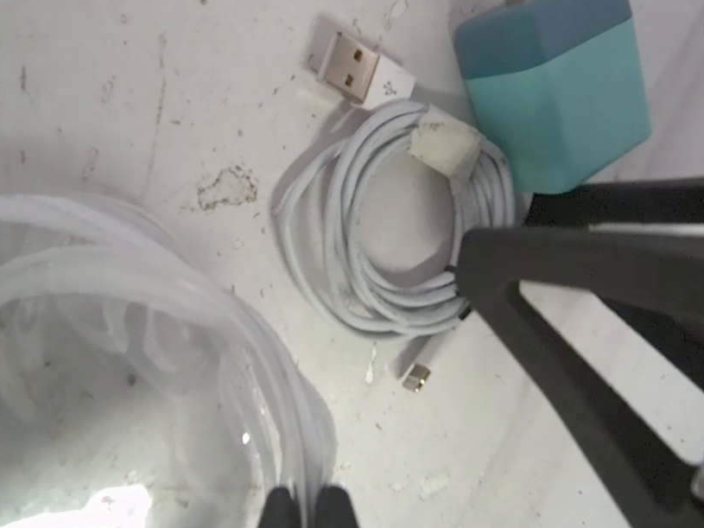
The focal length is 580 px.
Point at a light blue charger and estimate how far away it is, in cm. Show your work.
Position in the image: (548, 53)
Opposite edges: (464, 79), (635, 36)
Apparent span = √((635 - 464)² + (79 - 36)²) = 176 px
True span ≈ 4.4 cm
Depth = focal length × true span / apparent span = 580 × 4.4 / 176 = 14.5 cm
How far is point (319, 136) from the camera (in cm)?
14.6
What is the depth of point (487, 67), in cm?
15.1
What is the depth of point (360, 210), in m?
0.147
